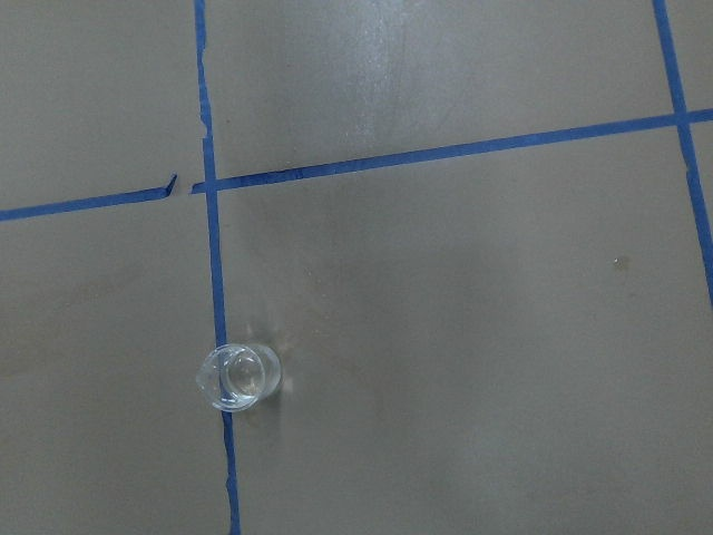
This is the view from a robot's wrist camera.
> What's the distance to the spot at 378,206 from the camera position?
44.1 centimeters
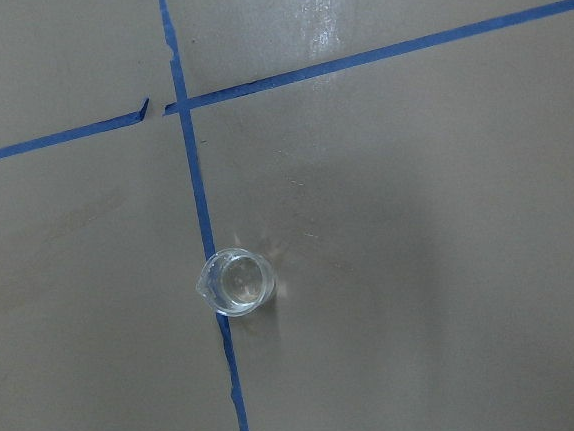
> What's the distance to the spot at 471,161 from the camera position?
38.4 centimeters
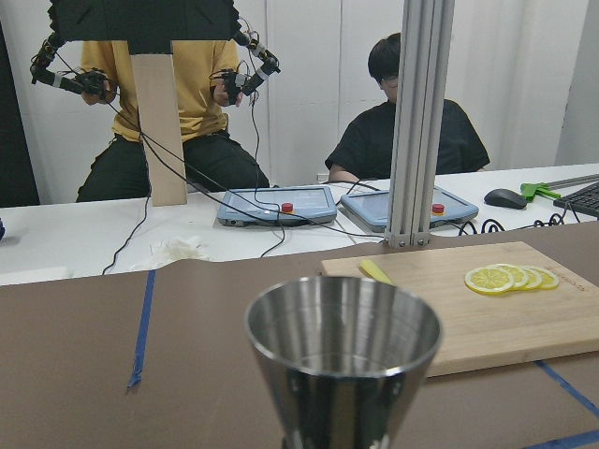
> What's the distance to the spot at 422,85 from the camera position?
60.1 centimeters
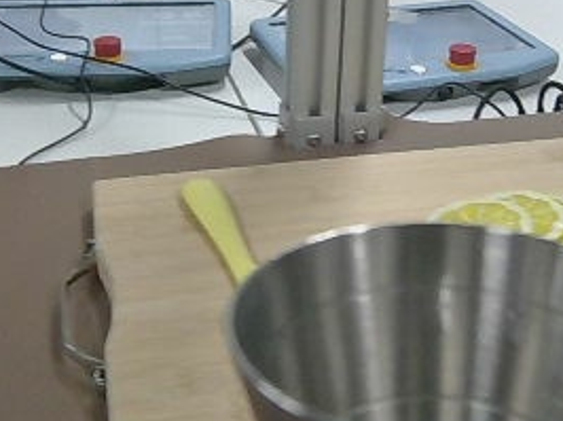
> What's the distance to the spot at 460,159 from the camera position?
60.9 centimeters
